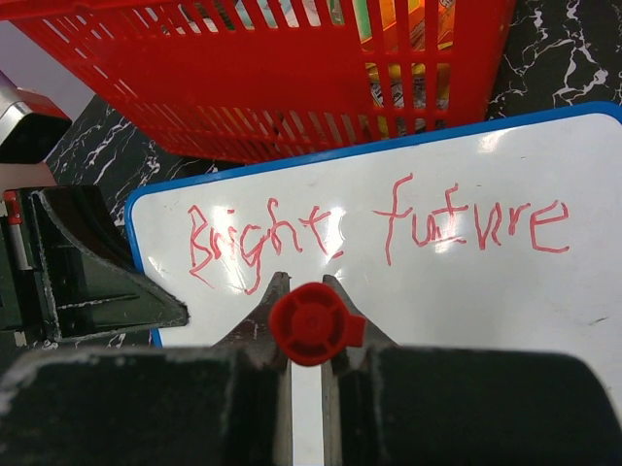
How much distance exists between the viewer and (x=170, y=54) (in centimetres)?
30.1

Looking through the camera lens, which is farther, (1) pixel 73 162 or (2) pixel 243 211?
(1) pixel 73 162

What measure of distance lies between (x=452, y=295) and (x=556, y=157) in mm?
91

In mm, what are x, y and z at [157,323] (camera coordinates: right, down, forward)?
(-107, 59, 259)

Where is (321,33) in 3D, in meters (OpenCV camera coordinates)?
(0.004, -0.124, 0.230)

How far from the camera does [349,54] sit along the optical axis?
238 millimetres

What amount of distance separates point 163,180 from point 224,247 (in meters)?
0.297

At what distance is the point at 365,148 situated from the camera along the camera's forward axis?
0.721 ft

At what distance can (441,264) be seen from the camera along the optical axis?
21.9 cm

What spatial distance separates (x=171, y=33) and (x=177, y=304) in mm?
197

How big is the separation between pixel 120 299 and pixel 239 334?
20.0 cm

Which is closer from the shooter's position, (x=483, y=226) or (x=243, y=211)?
(x=483, y=226)

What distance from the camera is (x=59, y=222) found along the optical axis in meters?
0.236

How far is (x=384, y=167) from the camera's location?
0.219 m

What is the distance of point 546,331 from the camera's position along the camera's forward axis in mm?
209

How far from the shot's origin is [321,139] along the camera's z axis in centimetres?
34.3

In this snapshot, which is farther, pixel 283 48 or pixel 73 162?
pixel 73 162
